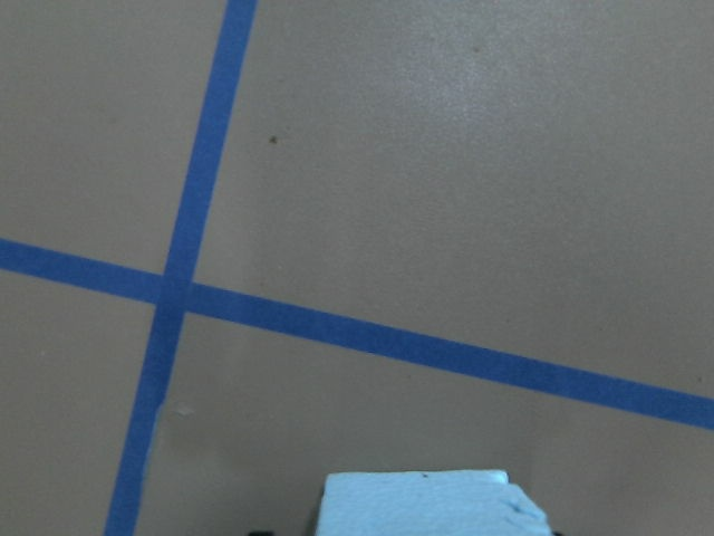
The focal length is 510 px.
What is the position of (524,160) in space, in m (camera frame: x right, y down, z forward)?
(0.055, -0.035, 0.170)

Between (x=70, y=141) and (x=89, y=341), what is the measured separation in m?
0.07

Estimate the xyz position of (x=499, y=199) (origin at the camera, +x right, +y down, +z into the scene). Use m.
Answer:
(0.047, -0.022, 0.170)

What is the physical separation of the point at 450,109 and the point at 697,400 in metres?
0.13

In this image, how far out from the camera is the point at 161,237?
17.2 cm

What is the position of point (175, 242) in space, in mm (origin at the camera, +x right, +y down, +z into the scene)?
(-61, -8, 172)

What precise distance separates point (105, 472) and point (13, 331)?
0.06 metres

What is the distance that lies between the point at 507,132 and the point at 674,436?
114 mm

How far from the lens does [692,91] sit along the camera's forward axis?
0.17 meters

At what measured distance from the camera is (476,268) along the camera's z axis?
0.17 meters

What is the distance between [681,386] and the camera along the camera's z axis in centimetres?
16.9

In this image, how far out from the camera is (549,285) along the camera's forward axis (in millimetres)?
170

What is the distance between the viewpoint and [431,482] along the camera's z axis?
0.16 m

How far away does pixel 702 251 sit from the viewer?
0.554ft

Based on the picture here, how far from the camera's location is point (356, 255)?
171 mm

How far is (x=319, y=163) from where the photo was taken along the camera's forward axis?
0.563 ft

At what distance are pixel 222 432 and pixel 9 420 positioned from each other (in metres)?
0.07

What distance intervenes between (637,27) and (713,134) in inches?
1.71
